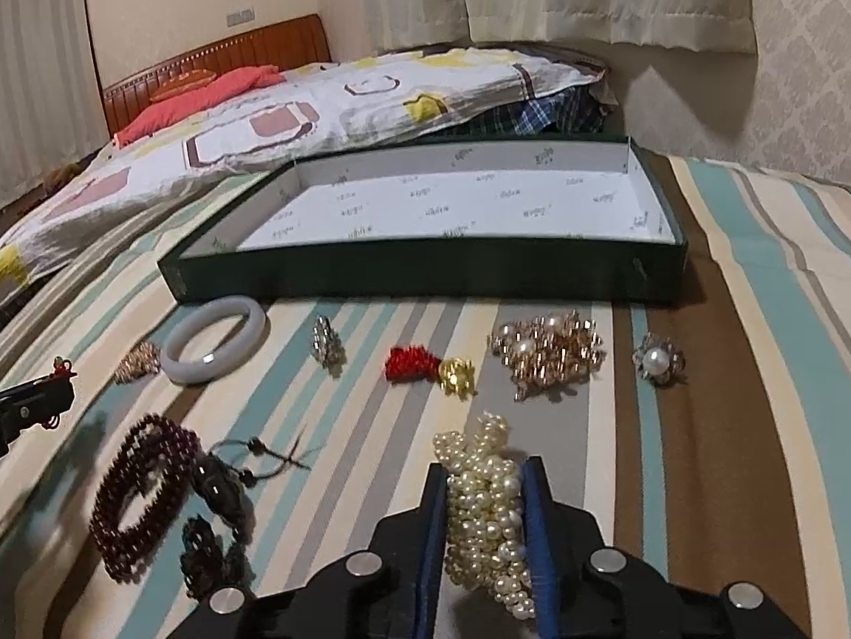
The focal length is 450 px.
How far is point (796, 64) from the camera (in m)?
0.524
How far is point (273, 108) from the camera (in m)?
0.750
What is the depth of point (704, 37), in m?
0.575
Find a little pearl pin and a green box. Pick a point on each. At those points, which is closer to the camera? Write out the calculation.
Little pearl pin: at (658, 361), depth ≈ 17.3 cm
Green box: at (432, 217), depth ≈ 31.7 cm
Compare the depths: 17.3 < 31.7
Answer: little pearl pin
